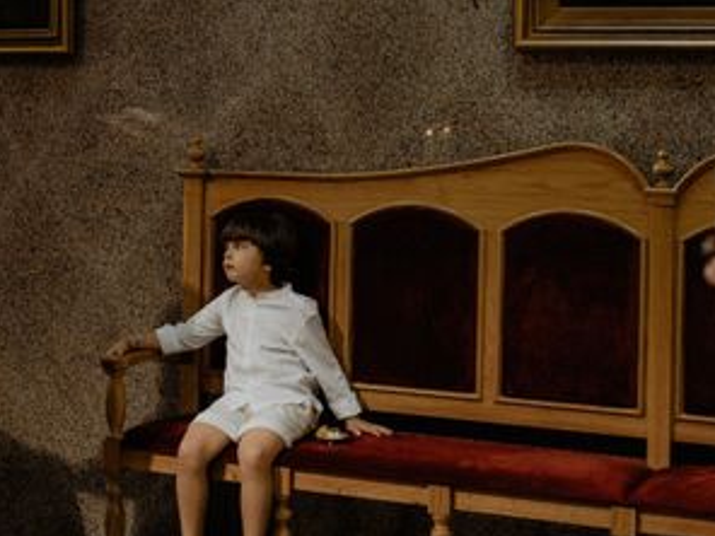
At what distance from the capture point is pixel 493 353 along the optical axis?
4.92 m

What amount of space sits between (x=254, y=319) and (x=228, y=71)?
888 millimetres

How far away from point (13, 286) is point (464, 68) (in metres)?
1.79

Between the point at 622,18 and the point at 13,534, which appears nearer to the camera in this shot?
the point at 622,18

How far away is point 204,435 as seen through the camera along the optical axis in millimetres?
4860

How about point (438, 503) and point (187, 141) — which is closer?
point (438, 503)

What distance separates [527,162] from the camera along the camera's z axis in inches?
193

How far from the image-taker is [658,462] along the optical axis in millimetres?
4693

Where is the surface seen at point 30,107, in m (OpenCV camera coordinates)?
(-1.12, -0.55, 5.76)

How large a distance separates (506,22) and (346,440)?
1.33 metres

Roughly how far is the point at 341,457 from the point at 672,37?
1510 millimetres

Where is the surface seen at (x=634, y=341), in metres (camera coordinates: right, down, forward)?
(0.77, 0.21, 4.76)

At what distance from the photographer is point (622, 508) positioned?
4375 millimetres

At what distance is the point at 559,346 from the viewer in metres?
4.85

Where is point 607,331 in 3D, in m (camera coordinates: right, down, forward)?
(0.70, 0.18, 4.80)

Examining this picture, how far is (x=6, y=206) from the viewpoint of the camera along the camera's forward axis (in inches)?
229

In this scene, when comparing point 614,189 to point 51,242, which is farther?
point 51,242

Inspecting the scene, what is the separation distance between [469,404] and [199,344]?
2.80 ft

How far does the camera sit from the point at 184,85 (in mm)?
5504

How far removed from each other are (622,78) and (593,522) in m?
1.33

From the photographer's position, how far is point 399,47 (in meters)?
5.21
